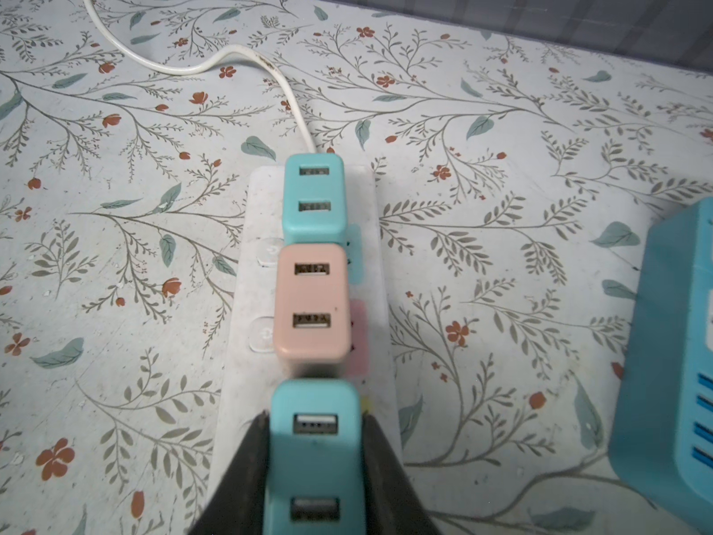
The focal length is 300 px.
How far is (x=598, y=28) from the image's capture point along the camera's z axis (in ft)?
1.121

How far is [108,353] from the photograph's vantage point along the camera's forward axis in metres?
0.153

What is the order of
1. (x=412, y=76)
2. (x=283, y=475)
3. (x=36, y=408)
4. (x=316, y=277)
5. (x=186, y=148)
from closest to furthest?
(x=283, y=475) → (x=316, y=277) → (x=36, y=408) → (x=186, y=148) → (x=412, y=76)

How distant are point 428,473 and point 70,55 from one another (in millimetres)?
439

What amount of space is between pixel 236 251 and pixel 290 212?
9.2cm

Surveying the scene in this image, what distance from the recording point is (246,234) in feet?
0.530

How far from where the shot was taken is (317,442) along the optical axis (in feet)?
0.268

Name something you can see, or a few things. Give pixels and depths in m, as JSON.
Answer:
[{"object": "white power strip", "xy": [242, 384], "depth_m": 0.129}, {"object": "teal plug", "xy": [313, 463], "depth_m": 0.080}, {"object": "pink plug", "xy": [311, 306], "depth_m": 0.100}]

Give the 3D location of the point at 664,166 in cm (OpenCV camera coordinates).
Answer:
(22.6, -7.1, 25.7)

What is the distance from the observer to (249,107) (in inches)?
9.70

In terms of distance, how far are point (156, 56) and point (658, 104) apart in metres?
0.452

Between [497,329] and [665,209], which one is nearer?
[497,329]

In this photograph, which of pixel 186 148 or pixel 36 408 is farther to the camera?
pixel 186 148

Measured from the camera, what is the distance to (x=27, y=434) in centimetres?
13.2

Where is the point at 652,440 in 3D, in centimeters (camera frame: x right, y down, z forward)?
(12.6, 7.0, 15.1)

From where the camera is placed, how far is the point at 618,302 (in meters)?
0.203

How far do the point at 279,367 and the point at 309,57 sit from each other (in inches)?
10.86

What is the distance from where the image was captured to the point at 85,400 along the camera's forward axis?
5.59 inches
